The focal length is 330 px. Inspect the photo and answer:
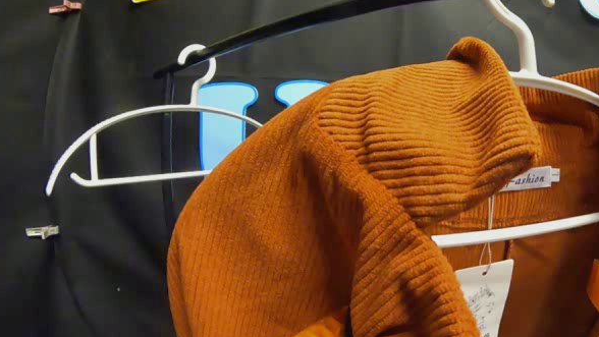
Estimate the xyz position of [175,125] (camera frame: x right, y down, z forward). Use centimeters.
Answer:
(-30.0, -11.2, 73.6)

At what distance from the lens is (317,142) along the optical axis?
12.5 centimetres

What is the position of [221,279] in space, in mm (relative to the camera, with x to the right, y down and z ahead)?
(-38, 58, 141)

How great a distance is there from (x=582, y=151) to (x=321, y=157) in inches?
7.11

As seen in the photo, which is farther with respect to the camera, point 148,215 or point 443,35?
point 148,215

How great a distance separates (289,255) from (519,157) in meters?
0.101

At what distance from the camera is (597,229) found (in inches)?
6.20

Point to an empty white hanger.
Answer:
(141, 143)

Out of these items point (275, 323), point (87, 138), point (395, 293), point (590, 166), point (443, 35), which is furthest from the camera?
point (443, 35)

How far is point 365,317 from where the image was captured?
10.0 cm

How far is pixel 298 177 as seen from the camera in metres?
0.136

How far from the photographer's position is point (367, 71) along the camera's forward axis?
67.7 centimetres

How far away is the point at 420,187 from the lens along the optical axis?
101mm

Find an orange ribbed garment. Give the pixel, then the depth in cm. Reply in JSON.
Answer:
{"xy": [324, 214], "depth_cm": 12.9}

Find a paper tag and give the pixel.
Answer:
(484, 300)

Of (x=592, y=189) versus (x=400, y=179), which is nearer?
(x=400, y=179)

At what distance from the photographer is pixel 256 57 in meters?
0.709

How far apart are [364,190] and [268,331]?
0.090m

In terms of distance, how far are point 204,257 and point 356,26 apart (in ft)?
2.275

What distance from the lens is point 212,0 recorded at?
70.8cm
